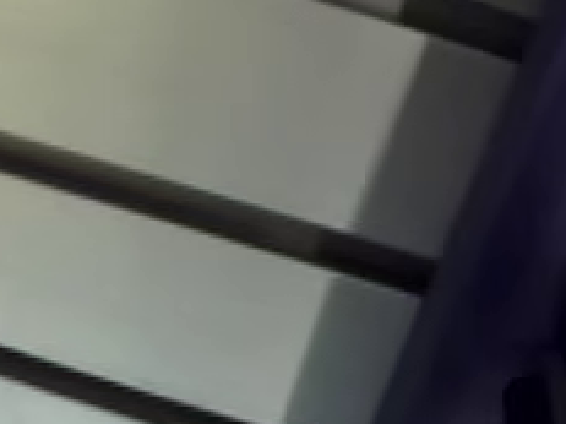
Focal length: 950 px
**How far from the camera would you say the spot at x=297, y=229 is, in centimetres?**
approximately 18.4 centimeters

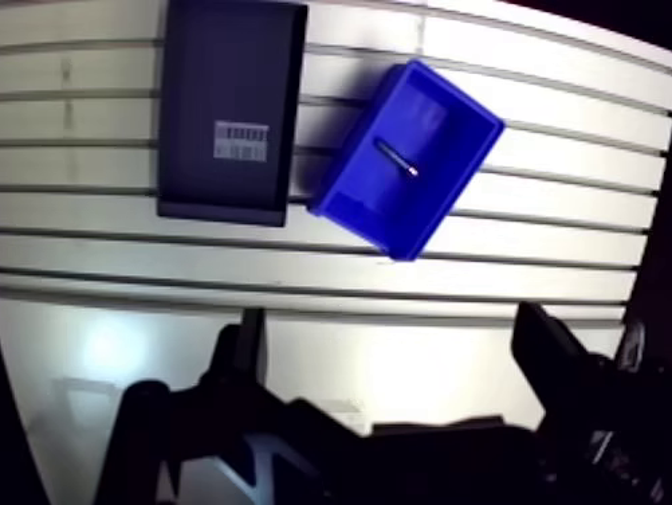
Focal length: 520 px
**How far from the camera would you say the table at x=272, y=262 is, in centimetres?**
approximately 53.5 centimeters

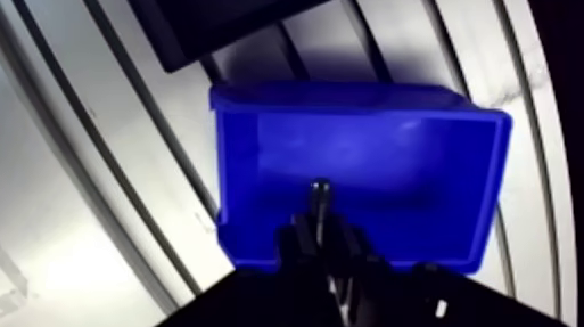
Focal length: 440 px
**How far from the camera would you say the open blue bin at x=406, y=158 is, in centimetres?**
approximately 30.4 centimeters

